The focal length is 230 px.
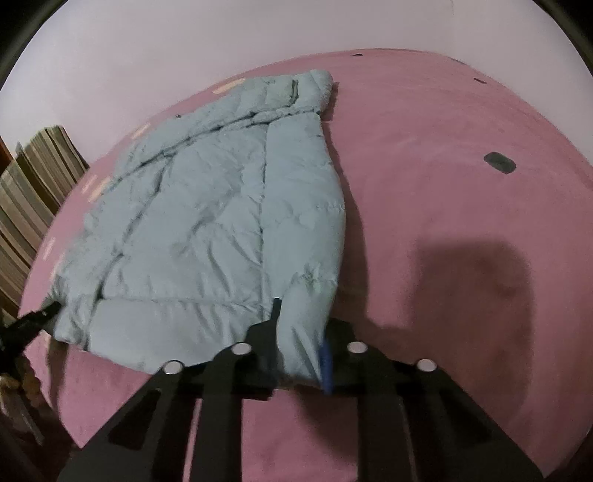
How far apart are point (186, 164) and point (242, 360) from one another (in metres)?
0.266

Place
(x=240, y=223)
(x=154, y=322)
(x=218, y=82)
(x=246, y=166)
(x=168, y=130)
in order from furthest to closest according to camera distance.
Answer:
1. (x=218, y=82)
2. (x=168, y=130)
3. (x=246, y=166)
4. (x=240, y=223)
5. (x=154, y=322)

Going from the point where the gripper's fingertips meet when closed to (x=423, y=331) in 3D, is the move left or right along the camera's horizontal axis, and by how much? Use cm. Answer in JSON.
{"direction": "right", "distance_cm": 7.0}

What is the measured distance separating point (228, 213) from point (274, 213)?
0.160ft

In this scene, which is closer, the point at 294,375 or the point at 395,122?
the point at 294,375

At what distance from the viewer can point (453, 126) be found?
0.679 feet

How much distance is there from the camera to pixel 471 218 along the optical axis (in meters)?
0.138

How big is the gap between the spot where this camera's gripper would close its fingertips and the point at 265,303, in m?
0.022

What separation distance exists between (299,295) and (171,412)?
7.3 centimetres

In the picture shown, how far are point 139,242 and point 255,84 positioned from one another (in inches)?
15.77

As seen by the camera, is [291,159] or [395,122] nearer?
[291,159]

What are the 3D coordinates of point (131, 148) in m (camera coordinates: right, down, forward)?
(-0.398, -0.240, 0.392)

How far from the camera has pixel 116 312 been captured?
0.147 m

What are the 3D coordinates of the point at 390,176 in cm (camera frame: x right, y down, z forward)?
(8.0, -6.3, 18.0)

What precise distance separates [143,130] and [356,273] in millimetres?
874

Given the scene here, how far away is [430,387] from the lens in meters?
0.053

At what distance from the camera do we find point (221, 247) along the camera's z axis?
0.164 meters

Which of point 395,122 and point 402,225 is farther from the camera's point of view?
point 395,122

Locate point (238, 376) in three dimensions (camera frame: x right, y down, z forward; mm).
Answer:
(-20, 43, 66)

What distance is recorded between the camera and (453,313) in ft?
0.356

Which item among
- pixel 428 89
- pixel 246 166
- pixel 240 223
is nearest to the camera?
pixel 240 223

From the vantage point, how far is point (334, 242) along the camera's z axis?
0.410ft

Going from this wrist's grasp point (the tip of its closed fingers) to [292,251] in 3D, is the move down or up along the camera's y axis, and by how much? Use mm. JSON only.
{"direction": "up", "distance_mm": 35}

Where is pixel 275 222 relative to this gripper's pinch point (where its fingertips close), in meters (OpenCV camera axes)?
(-0.017, -0.054, 0.021)

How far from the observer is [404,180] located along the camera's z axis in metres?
0.174

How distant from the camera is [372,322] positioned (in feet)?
0.398

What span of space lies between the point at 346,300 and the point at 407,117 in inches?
9.84
